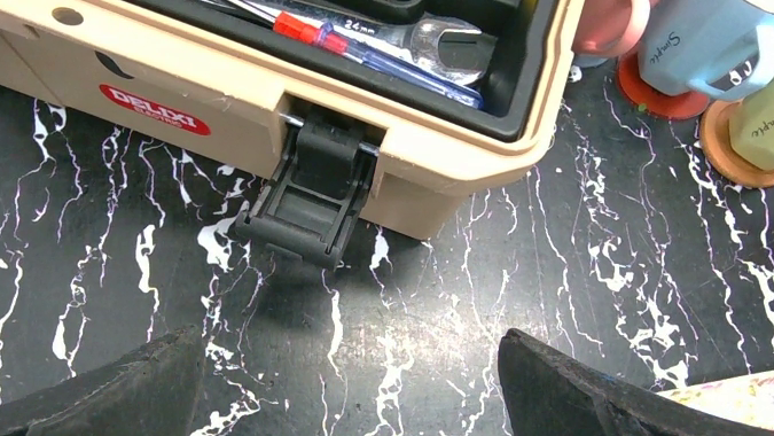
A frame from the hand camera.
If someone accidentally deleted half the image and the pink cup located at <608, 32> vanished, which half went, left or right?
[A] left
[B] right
[B] right

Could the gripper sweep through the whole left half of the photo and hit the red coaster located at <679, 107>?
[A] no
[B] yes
[A] no

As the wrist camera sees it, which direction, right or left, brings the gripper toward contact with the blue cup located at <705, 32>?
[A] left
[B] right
[B] right

